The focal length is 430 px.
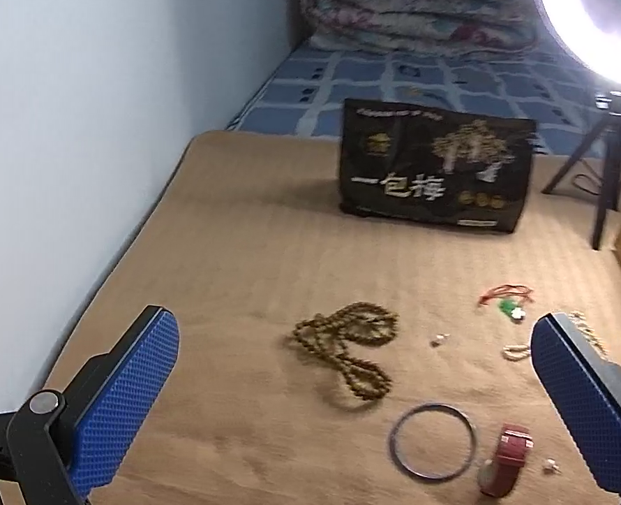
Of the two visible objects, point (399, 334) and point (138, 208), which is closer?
point (399, 334)

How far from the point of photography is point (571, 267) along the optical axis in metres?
0.45

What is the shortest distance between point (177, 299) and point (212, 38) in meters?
0.48

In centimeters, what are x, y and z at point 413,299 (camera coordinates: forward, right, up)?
(43.2, 10.5, -5.0)

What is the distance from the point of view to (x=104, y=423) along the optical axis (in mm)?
80

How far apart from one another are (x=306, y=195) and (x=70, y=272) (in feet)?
1.04

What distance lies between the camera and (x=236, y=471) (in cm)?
30.4

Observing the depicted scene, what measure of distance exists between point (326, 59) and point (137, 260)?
85.1 centimetres

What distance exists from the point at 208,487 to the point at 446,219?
1.302 ft

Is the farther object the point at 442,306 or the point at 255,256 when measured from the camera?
the point at 255,256

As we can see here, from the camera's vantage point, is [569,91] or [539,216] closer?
[539,216]

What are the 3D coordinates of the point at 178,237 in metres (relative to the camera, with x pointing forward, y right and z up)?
(0.510, -0.161, 0.016)

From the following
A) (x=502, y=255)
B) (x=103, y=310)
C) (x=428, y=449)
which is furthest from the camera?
(x=502, y=255)

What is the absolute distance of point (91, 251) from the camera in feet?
1.47

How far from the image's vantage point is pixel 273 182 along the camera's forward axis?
23.55 inches

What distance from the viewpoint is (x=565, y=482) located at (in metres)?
0.27

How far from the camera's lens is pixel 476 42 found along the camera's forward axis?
1063 millimetres

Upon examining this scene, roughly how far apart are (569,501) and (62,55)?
597 mm

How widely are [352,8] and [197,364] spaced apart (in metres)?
1.04

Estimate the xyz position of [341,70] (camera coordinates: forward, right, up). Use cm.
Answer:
(102.1, 7.5, 46.0)

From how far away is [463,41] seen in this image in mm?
1068

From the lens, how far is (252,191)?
0.58m

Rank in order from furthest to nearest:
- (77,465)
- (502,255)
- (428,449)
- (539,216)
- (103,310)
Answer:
(539,216) → (502,255) → (103,310) → (428,449) → (77,465)
